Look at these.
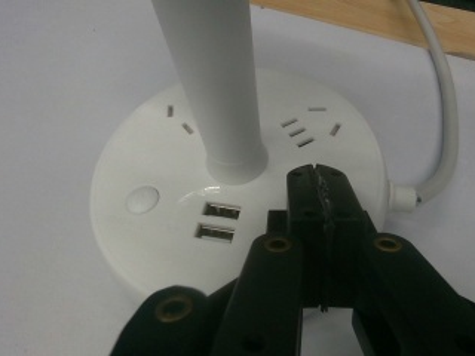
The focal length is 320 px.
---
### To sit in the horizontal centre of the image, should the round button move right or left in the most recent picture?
right

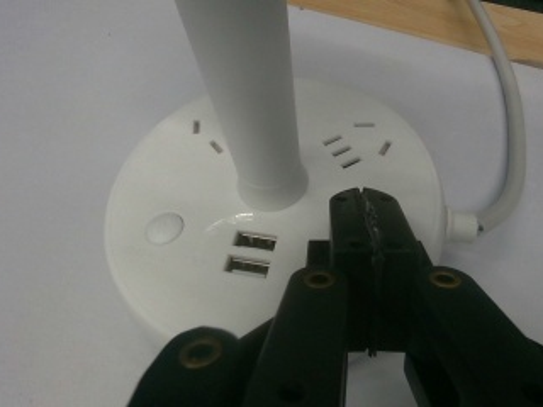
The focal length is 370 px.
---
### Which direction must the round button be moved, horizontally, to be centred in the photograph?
right

